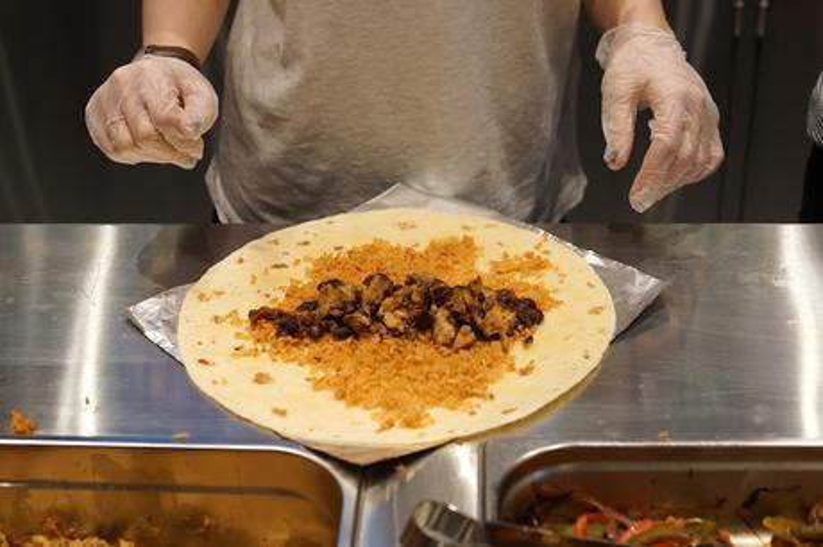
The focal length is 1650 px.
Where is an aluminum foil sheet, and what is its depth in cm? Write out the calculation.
Position in the image: (607, 269)
Edges: (129, 311), (661, 279)
Apparent size = sqrt((661 - 129)^2 + (311 - 279)^2) = 533 px
True size ≈ 41.3 cm
Distance from the camera = focal length * true size / apparent size = 1650 * 41.3 / 533 = 127.9 cm
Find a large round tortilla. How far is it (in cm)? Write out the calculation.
Position in the image: (342, 420)
Edges: (181, 345), (610, 324)
Apparent size = sqrt((610 - 181)^2 + (345 - 324)^2) = 430 px
True size ≈ 32.0 cm
Distance from the camera = focal length * true size / apparent size = 1650 * 32.0 / 430 = 122.8 cm
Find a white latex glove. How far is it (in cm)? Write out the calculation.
Position in the image: (670, 106)
Edges: (630, 25), (680, 186)
Apparent size = sqrt((680 - 630)^2 + (186 - 25)^2) = 169 px
True size ≈ 13.5 cm
Distance from the camera = focal length * true size / apparent size = 1650 * 13.5 / 169 = 131.8 cm
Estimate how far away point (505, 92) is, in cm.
140.0
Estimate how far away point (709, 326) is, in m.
1.257
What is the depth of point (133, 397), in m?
1.196
